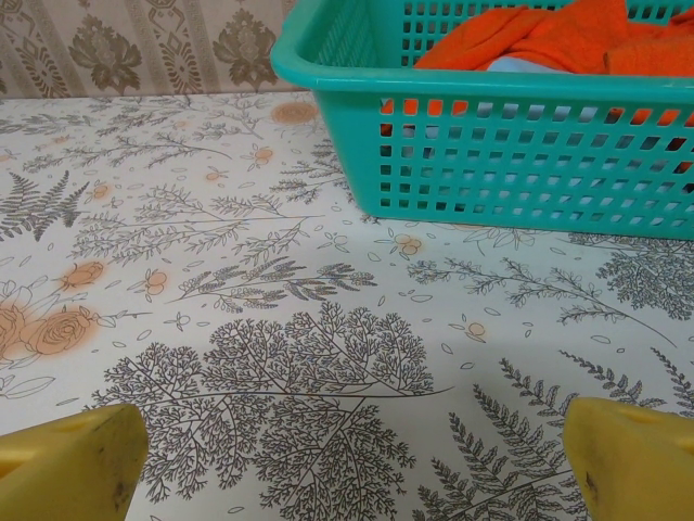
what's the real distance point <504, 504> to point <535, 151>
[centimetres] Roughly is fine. 15 cm
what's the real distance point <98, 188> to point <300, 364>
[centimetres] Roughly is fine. 21 cm
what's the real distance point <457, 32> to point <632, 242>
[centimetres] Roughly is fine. 19 cm
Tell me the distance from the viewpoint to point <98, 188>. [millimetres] 299 mm
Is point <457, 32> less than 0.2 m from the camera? Nope
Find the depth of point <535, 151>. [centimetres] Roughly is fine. 20 cm
